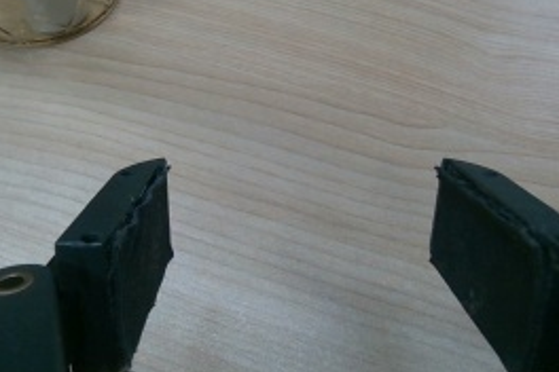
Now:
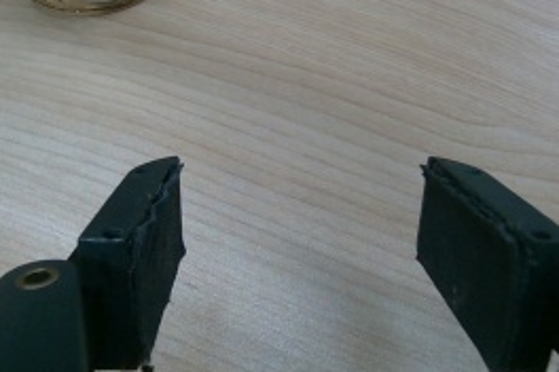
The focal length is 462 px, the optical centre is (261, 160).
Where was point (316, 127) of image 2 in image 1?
[262, 140]
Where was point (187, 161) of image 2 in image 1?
hidden
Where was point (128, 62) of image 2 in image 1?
[77, 89]
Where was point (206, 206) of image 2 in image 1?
hidden
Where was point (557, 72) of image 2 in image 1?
[494, 72]
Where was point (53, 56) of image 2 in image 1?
[4, 87]
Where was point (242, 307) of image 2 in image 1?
[191, 321]
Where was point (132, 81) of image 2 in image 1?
[82, 107]
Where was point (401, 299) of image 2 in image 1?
[347, 302]
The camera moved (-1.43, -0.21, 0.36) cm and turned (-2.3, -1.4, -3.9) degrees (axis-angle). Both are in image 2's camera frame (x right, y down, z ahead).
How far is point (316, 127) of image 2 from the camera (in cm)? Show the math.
Match in image 1: (262, 140)
Lens distortion: small
Without the rotation = (262, 140) rotated by (2.3, 1.4, 3.9) degrees = (275, 122)
Disparity in x = 275 − 316 = -41 px
Pixels from centre = 275 − 261 = 14 px
Depth = (focal length × move right − pixels from centre × move ahead) ÷ disparity = (462 × (-1.43) − 14 × 0.36) ÷ (-41) = (-660.66 − 5.04) ÷ (-41) = -665.7 ÷ (-41) = 16.2 cm
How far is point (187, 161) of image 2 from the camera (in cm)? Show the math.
Match in image 1: hidden, so can't triangulate
Estimated depth ≈ 15.6 cm
